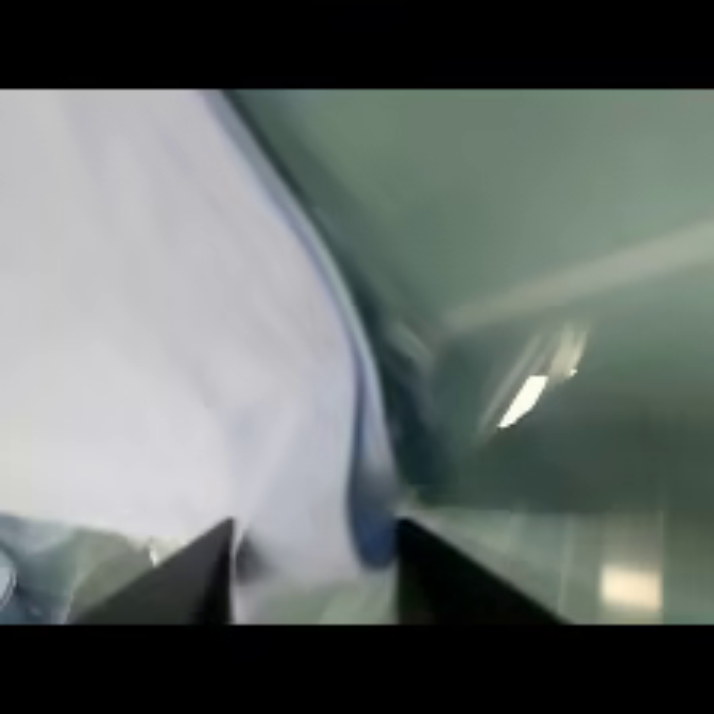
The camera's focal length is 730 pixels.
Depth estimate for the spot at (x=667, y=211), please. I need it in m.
0.100 m from the camera.
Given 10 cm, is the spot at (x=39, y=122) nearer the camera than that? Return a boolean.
False
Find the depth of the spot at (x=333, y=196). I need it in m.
It's roughly 0.131 m from the lens.
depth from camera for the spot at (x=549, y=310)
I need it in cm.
Roughly 12.1 cm.
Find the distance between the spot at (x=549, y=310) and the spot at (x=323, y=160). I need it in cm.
Looks like 4.6 cm.
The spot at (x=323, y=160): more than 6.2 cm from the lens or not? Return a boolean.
True
